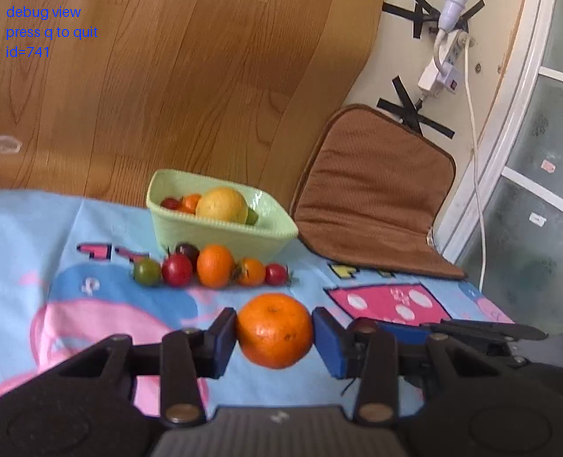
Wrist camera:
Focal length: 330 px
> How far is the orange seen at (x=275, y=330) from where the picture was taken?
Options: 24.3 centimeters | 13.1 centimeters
13.1 centimeters
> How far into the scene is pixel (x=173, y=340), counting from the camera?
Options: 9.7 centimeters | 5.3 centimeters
9.7 centimeters
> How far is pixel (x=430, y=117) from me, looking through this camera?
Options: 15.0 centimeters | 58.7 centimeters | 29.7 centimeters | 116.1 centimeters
58.7 centimeters
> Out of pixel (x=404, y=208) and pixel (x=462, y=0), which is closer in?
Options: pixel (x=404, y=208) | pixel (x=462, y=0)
pixel (x=462, y=0)
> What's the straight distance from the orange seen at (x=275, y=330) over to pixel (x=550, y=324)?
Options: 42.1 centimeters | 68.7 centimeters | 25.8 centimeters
68.7 centimeters
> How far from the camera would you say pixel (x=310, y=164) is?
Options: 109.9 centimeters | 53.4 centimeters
53.4 centimeters
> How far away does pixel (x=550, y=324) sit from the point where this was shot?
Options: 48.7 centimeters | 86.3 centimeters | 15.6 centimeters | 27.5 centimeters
48.7 centimeters
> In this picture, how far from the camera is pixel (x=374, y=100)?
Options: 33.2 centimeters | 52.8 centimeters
52.8 centimeters
